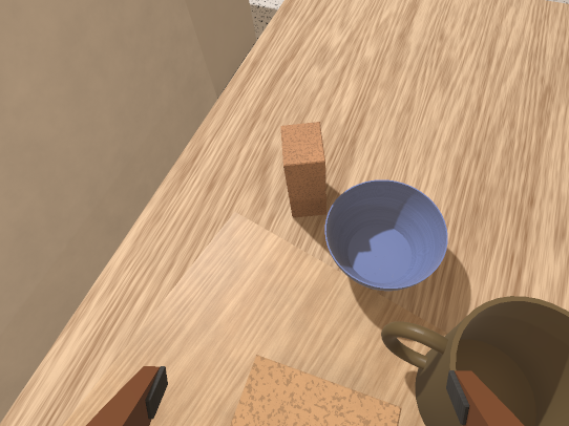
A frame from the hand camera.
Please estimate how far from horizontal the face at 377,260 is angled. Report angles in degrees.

About 0°

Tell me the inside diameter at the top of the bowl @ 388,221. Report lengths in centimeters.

About 10 centimeters

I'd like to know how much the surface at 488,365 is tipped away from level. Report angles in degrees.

About 0°

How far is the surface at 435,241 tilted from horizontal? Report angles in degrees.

About 70°

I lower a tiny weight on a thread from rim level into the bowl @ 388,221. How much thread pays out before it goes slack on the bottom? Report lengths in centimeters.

About 5 centimeters

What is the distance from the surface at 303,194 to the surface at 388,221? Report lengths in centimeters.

About 8 centimeters

